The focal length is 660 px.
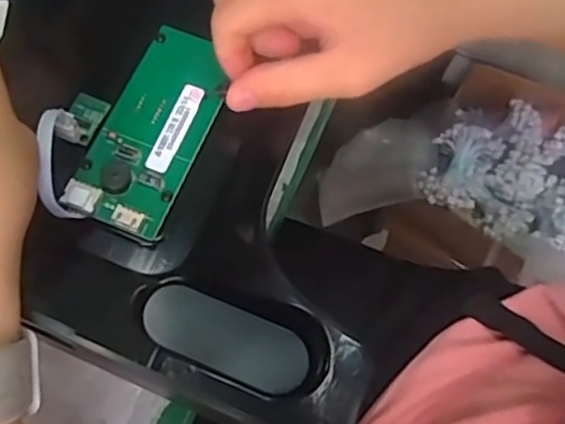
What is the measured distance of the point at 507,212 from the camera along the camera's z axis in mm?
958

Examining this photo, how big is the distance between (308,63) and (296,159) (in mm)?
56

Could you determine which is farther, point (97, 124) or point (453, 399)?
point (453, 399)

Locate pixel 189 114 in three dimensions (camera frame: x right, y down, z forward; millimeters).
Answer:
(-45, -47, 310)

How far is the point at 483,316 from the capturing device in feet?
1.514

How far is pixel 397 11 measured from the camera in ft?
0.881

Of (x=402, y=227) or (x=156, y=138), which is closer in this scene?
(x=156, y=138)

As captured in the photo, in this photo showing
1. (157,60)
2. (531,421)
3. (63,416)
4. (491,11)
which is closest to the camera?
(63,416)

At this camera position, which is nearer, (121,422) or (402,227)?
(121,422)

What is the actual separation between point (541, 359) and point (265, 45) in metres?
0.260

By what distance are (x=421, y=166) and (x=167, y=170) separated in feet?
2.341

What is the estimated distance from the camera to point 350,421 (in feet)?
0.806

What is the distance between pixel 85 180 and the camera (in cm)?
28.9

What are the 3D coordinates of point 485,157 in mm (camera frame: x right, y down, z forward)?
(283, -79, 974)

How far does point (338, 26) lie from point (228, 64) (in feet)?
0.190

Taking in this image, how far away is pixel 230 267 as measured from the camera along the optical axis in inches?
11.12

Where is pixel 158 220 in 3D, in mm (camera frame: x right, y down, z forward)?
(-55, 4, 285)

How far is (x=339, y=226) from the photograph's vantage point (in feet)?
3.389

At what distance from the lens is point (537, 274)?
34.11 inches

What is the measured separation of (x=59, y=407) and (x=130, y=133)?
0.406ft

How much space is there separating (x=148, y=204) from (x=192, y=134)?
43mm

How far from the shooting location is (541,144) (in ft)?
3.302

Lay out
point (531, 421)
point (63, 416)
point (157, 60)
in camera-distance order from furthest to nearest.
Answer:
point (531, 421)
point (157, 60)
point (63, 416)
